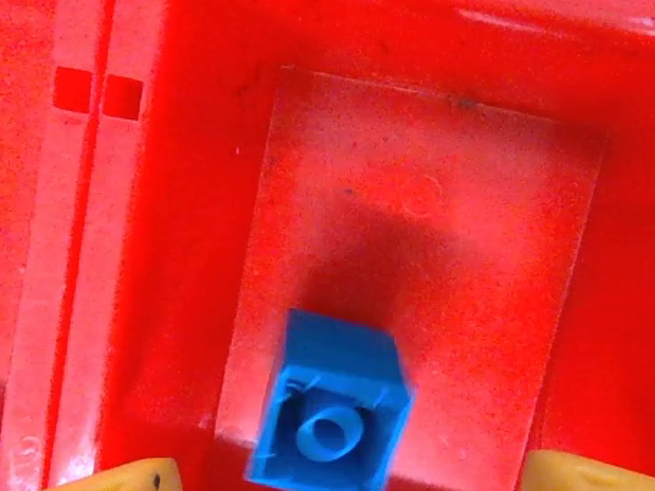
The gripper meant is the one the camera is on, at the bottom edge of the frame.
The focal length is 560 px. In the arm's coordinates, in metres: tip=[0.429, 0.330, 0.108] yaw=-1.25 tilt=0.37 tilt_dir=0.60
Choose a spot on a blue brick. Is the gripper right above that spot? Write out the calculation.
Blue brick: pixel (327, 409)
Going straight down, the gripper lands at: (368, 406)
Offset right in the picture ~ -0.010 m
Offset up in the picture ~ -0.001 m
Picture right, in the arm's axes = (cos(yaw), sin(yaw)) = (cos(-1.25), sin(-1.25)) = (0.315, -0.949)
Picture up, in the arm's axes = (-sin(yaw), cos(yaw)) = (0.949, 0.315)
Move = offset right * picture right + offset up * picture up = -0.010 * (0.315, -0.949) + (-0.001) * (0.949, 0.315) = (-0.004, 0.009) m
Goal = tip + move = (0.429, 0.330) + (-0.004, 0.009) = (0.425, 0.339) m
Length of the move = sqrt((-0.004)**2 + 0.009**2) = 0.010 m
Lined up (within 0.02 m)? 0.010 < 0.02, so yes
